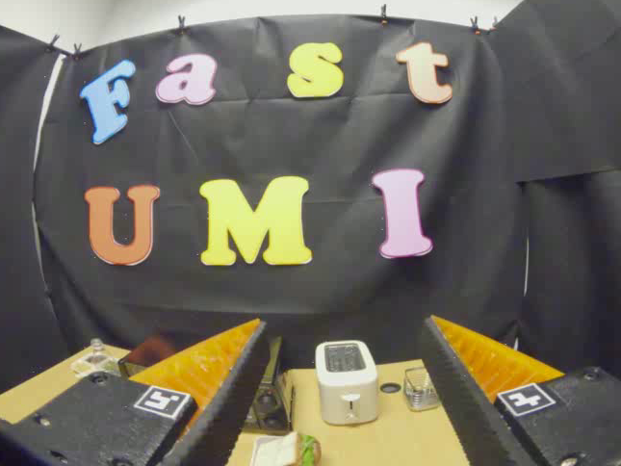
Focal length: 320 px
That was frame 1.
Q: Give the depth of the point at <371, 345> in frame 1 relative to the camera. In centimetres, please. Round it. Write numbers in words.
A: Ninety-four centimetres
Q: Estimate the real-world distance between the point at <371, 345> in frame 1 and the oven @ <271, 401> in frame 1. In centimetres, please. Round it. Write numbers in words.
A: Fifty-one centimetres
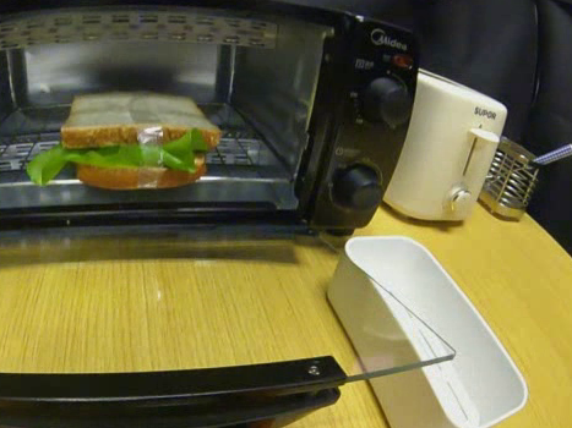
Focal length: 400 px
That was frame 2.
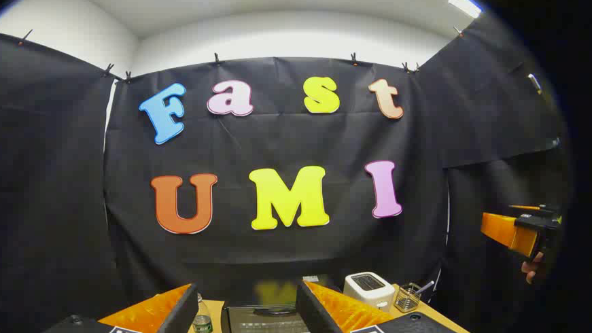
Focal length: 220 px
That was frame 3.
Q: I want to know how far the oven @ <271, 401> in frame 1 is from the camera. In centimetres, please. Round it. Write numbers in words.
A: Fifty-one centimetres
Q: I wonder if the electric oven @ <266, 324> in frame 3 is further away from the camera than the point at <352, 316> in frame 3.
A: Yes
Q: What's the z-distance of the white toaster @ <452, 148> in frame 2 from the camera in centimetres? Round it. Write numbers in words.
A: Thirty-four centimetres
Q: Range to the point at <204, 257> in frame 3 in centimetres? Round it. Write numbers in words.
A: Seventy-nine centimetres
